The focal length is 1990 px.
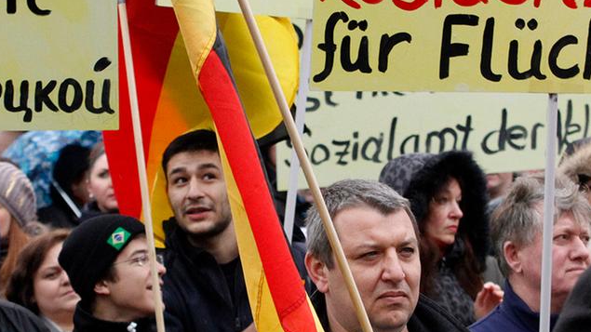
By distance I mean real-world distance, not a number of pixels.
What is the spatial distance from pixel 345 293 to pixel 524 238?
1.35 metres

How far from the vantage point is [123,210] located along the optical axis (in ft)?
22.2

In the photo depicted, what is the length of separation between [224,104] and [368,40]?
93cm

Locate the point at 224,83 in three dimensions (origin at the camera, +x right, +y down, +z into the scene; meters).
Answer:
(-0.18, -0.21, 4.94)

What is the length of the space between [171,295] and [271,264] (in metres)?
1.64

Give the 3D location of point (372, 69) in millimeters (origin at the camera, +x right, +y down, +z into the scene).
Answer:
(222, -278, 5715)

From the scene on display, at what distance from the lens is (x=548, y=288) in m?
5.37

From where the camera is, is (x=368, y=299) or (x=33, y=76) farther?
(x=33, y=76)

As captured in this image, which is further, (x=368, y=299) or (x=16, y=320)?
(x=16, y=320)

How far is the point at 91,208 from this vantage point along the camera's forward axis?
868cm

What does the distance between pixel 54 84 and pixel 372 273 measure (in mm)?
1733

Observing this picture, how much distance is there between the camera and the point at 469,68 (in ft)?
18.8

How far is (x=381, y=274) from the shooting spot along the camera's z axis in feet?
14.8

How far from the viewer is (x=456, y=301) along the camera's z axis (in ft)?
22.3

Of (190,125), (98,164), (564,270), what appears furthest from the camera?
(98,164)

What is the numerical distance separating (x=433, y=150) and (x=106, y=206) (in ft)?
4.67

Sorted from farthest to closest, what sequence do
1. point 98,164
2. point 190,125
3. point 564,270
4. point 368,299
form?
point 98,164 > point 190,125 > point 564,270 > point 368,299

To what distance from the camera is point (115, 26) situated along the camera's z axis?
5939mm

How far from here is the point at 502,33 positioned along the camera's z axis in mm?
5704

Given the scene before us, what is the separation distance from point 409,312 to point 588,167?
7.75 ft

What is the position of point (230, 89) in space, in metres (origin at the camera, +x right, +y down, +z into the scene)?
(-0.16, -0.19, 4.94)

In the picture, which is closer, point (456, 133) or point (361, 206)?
point (361, 206)

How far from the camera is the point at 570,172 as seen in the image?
6810mm
